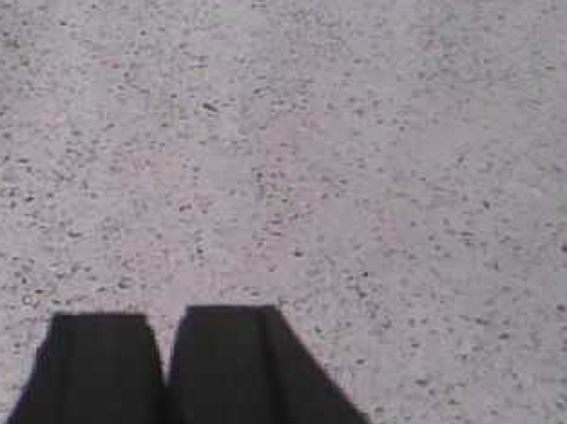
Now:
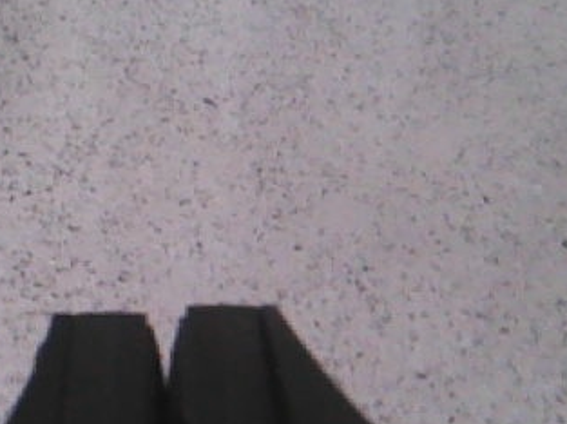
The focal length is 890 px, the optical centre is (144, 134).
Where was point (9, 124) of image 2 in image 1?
[10, 130]
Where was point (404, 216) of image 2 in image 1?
[405, 221]
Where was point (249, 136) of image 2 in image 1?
[249, 141]
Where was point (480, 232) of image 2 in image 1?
[481, 237]
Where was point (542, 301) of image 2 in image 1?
[542, 307]
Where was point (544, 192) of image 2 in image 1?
[544, 197]
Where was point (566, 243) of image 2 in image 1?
[565, 248]
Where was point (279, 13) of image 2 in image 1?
[279, 18]
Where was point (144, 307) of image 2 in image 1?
[144, 311]
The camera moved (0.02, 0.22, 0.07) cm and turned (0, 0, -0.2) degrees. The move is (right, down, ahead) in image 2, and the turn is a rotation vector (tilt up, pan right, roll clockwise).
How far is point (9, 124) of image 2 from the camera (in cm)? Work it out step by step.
Same point in image 1: (10, 130)
Lens distortion: small
Without the rotation = (10, 130) rotated by (0, 0, 0.2) degrees = (10, 130)
Parallax in y = 130 - 124 = 6 px, too small to triangulate
Depth ≈ 32.3 cm
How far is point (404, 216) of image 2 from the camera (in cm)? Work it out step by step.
Same point in image 1: (405, 221)
Lens distortion: small
Without the rotation = (405, 221) rotated by (0, 0, 0.2) degrees = (405, 222)
Parallax in y = 222 - 216 = 6 px, too small to triangulate
Depth ≈ 29.1 cm
